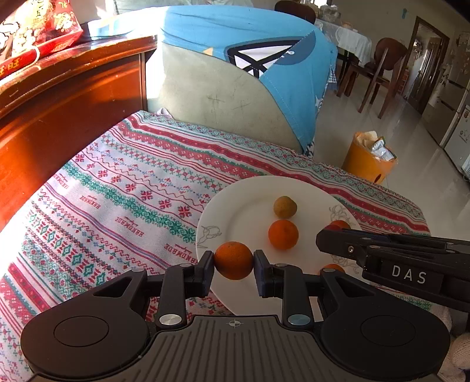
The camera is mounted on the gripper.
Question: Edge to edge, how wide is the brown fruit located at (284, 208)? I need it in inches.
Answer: Approximately 1.0 in.

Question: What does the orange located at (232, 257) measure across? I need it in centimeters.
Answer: Approximately 2.4 cm.

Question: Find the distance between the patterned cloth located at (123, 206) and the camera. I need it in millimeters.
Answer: Approximately 234 mm.

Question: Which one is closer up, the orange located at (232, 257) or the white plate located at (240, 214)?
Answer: The orange.

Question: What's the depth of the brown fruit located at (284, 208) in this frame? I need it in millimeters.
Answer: Approximately 244 mm.

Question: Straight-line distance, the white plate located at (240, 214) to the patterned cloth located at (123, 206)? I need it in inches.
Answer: Approximately 5.5 in.

